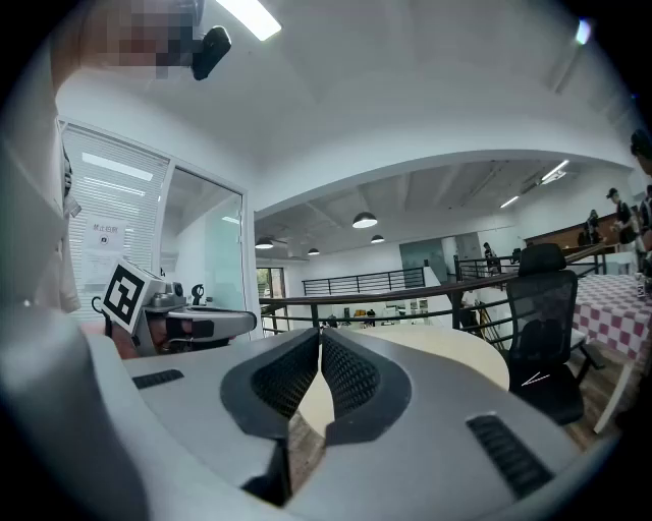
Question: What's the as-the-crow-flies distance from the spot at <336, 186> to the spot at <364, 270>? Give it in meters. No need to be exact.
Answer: 6.0 metres

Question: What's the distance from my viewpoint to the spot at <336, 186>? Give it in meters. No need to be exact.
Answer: 1.6 metres

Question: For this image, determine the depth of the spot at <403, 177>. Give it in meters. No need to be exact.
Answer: 3.9 metres

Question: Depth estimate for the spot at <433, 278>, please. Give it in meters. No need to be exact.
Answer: 4.9 metres

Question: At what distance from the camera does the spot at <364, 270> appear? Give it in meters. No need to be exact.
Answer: 7.2 metres

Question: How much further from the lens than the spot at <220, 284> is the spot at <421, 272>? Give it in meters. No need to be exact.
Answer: 4.7 metres

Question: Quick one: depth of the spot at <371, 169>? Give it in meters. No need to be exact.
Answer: 1.4 metres

